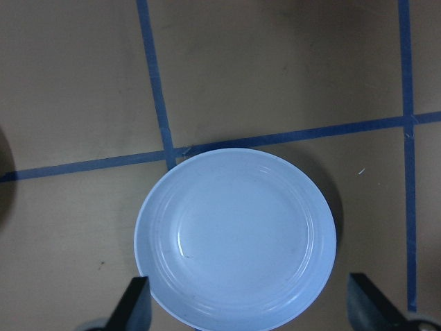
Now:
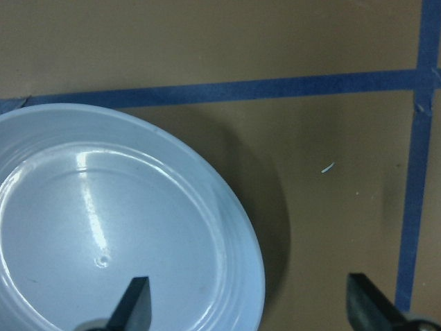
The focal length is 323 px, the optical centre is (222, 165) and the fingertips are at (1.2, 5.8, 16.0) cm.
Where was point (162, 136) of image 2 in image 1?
[279, 161]
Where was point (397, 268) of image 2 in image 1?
[405, 225]
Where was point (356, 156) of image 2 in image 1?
[376, 163]
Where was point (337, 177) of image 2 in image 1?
[366, 176]
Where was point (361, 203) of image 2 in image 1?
[381, 189]
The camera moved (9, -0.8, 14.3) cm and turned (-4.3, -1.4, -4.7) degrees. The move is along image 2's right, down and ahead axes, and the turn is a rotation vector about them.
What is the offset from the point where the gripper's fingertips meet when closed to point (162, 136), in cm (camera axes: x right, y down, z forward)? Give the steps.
Same point in image 1: (279, 161)
Lens distortion: small
Without the rotation = (279, 161) rotated by (4.3, 1.4, 4.7) degrees = (289, 142)
Parallax in x = 289 - 162 = 127 px
Pixels from centre = 289 - 222 = 67 px
Depth = (focal length · move right - pixels from centre · move ahead) / parallax = (323 · 9 - 67 · 14.3) / 127 = (2907 - 958.1) / 127 = 1948.9 / 127 = 15.3 cm
Right of the camera = (x - centre x) · depth / focal length = (162 - 222) · 15.3 / 323 = -2.8 cm
Down from the camera = (y - centre y) · depth / focal length = (136 - 165) · 15.3 / 323 = -1.4 cm
Offset = (right, down, depth) - fingertips = (-2.8, -1.4, 15.3) - (1.2, 5.8, 16.0) = (-4.0, -7.2, -0.7) cm
Between the fingers? no
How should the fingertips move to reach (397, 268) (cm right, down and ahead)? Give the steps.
Same point in image 1: (405, 225)
Lens distortion: small
Without the rotation = (405, 225) rotated by (4.3, 1.4, 4.7) degrees = (409, 216)
Parallax in y = 216 - 268 = -52 px
Pixels from centre = 216 - 165 = 51 px
Depth = (focal length · move down - pixels from centre · move ahead) / parallax = (323 · (-0.8) - 51 · 14.3) / (-52) = (-258.4 - 729.3) / (-52) = -987.7 / (-52) = 19.0 cm
Right of the camera = (x - centre x) · depth / focal length = (397 - 222) · 19.0 / 323 = 10.3 cm
Down from the camera = (y - centre y) · depth / focal length = (268 - 165) · 19.0 / 323 = 6.1 cm
Offset = (right, down, depth) - fingertips = (10.3, 6.1, 19.0) - (1.2, 5.8, 16.0) = (9.1, 0.3, 3.0) cm
Between the fingers? no
